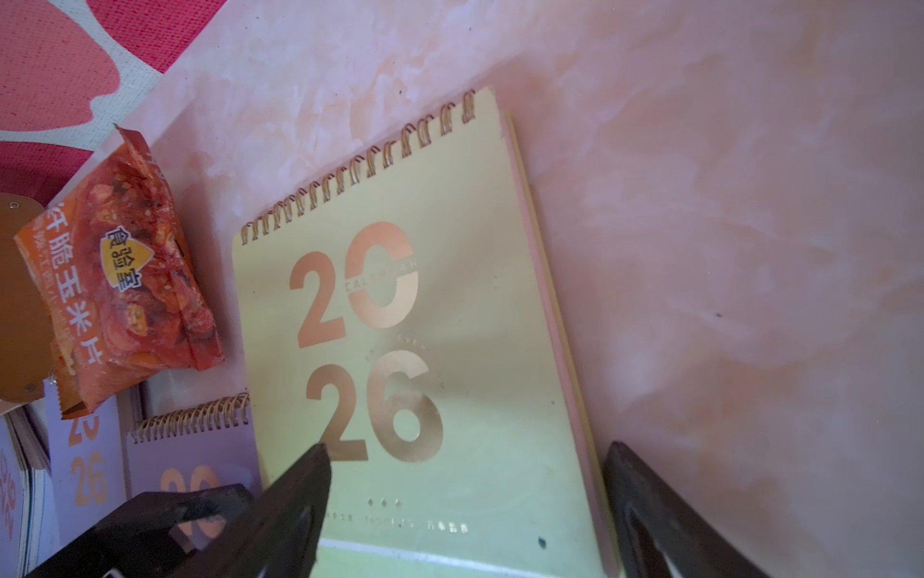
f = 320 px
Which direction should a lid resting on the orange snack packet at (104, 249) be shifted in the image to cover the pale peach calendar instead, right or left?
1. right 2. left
1.
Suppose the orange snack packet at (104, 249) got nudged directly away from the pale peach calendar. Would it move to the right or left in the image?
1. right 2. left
2.
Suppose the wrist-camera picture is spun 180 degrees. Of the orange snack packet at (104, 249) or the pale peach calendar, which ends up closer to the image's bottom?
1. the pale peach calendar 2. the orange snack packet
2.
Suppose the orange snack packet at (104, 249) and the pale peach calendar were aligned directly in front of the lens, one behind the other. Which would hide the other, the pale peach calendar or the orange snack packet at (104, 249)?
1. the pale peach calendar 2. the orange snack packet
1.
